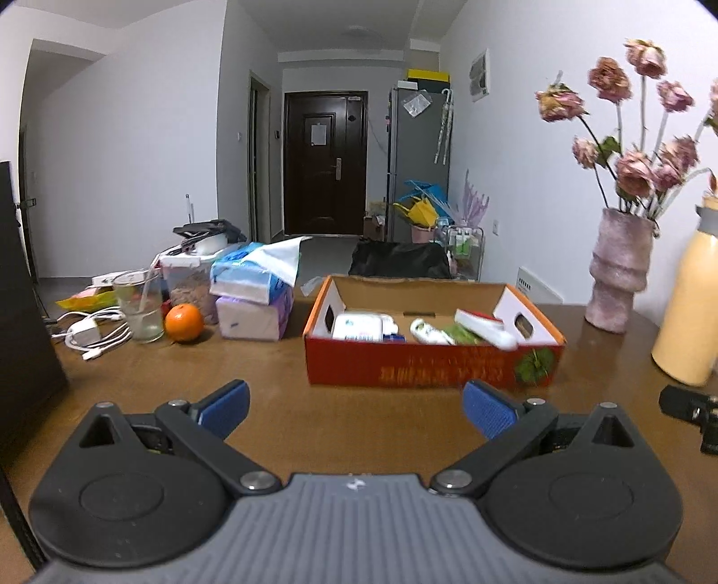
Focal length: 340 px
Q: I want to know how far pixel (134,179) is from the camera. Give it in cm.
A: 235.3 centimetres.
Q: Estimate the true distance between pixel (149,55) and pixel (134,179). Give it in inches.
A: 46.5 inches.
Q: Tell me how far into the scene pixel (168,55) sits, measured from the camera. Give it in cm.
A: 196.4 centimetres.
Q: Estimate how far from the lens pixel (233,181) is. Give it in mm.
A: 2821 millimetres.
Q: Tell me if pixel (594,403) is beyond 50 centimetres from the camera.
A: Nope.
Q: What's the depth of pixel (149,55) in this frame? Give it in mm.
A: 1938 millimetres.
